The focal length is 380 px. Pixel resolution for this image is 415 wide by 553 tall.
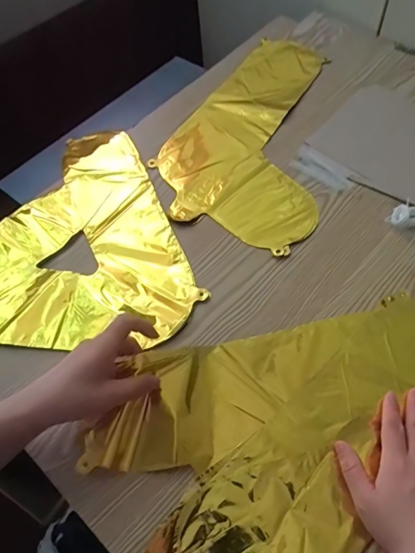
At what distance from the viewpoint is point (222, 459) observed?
1.075 ft

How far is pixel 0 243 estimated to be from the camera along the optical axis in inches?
19.40

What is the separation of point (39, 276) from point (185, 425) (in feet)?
0.864

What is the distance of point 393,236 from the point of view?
1.534ft

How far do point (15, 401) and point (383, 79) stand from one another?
0.680m

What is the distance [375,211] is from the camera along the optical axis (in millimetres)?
489

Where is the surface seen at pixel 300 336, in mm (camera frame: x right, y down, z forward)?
(99, 66, 398)

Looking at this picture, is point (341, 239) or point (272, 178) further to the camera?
point (272, 178)

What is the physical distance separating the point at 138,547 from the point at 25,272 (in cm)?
33.6

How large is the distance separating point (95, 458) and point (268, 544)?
0.168m

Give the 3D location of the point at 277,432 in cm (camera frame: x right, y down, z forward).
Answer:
(6.6, 14.9, 33.9)

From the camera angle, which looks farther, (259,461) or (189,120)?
(189,120)

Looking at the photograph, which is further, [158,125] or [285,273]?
[158,125]

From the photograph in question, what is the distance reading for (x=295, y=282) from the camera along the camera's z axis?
17.33 inches

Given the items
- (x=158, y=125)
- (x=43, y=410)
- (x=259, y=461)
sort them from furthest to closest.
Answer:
(x=158, y=125), (x=259, y=461), (x=43, y=410)

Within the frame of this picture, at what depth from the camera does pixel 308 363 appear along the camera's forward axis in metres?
0.379

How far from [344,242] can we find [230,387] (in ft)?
0.754

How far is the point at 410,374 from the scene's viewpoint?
36.6 cm

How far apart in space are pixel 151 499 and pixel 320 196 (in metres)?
0.414

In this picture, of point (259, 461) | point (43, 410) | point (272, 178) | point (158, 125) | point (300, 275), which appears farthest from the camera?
point (158, 125)

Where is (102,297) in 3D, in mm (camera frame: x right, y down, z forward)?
(-121, 27, 440)

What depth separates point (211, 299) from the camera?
17.09 inches

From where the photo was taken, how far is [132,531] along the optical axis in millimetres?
302
